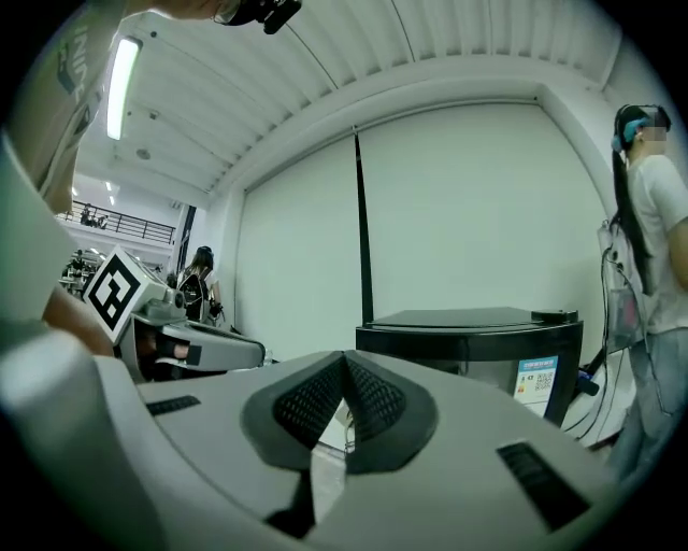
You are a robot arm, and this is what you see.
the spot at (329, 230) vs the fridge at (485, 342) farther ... the spot at (329, 230)
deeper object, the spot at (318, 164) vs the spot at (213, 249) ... the spot at (213, 249)
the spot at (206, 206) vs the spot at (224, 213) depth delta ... 0.56 meters
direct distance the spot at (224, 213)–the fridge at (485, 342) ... 2.62 meters
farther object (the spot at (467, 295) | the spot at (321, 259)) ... the spot at (321, 259)
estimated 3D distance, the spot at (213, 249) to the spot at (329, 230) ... 1.80 meters
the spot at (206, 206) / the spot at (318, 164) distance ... 2.57 meters
